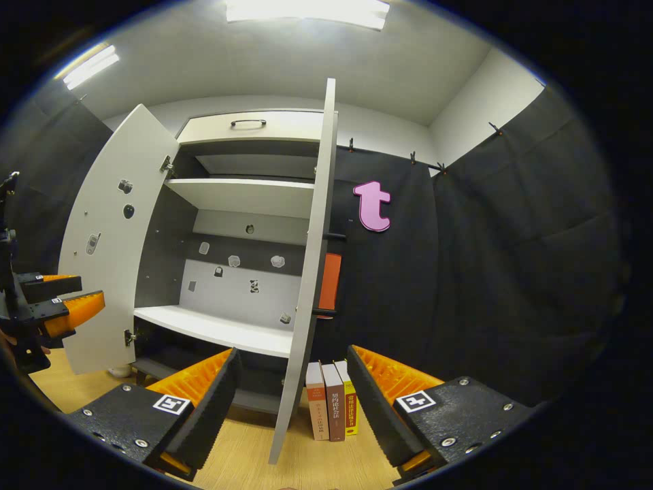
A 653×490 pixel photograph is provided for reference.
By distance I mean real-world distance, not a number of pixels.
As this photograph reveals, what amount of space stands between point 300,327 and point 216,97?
2.788m

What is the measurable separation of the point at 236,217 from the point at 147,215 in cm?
36.3

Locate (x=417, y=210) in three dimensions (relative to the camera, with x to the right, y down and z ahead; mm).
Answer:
(482, -203, 1062)

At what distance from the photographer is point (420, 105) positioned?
185.2 cm

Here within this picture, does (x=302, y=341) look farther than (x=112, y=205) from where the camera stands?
No

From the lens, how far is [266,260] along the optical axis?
75.7cm

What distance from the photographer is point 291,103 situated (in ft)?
5.907

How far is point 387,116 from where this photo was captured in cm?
197.1

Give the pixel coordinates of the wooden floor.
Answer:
(298, 456)

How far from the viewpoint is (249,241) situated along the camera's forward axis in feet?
2.523

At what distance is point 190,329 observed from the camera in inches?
16.96

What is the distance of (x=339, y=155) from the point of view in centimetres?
111.8

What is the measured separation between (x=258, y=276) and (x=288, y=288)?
0.121 meters

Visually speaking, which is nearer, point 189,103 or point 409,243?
point 409,243

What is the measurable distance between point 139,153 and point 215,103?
2112mm

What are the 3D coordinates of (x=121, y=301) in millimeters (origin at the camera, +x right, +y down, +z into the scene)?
(-524, 168, 354)

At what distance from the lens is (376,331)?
0.865 metres

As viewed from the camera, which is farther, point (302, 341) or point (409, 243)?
point (409, 243)
